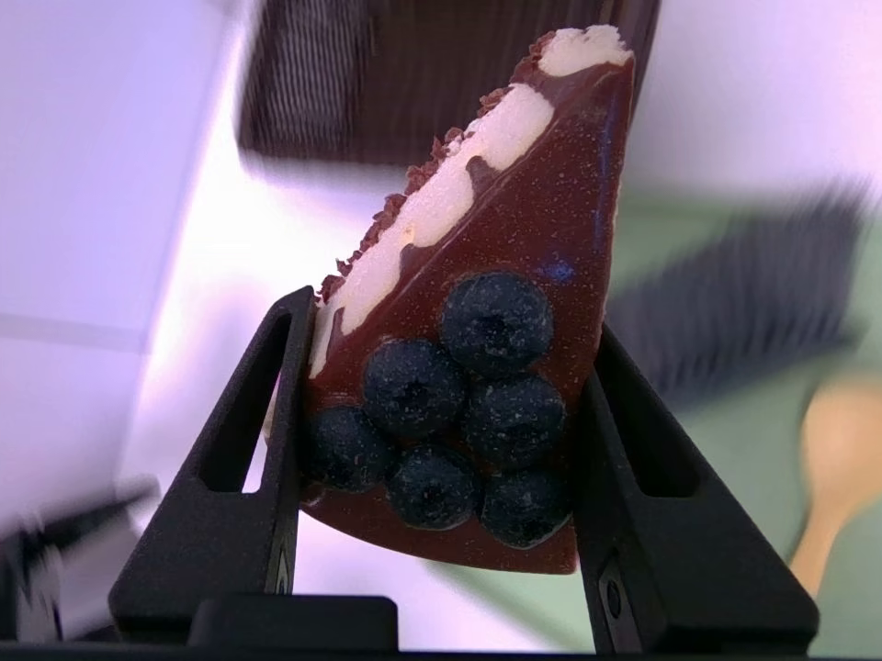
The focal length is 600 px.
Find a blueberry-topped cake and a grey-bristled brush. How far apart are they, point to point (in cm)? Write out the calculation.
Blueberry-topped cake: at (460, 313), depth ~ 9.1 cm
Grey-bristled brush: at (738, 313), depth ~ 27.0 cm
Difference across the image ~ 15.3 cm
Depth difference = 27.0 - 9.1 = 17.9 cm
Distance = sqrt(difference across the image**2 + depth difference**2) = sqrt(15.3**2 + 17.9**2) = 23.5 cm
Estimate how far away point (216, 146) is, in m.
0.665
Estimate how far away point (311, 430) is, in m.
0.104
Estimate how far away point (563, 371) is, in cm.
9.9
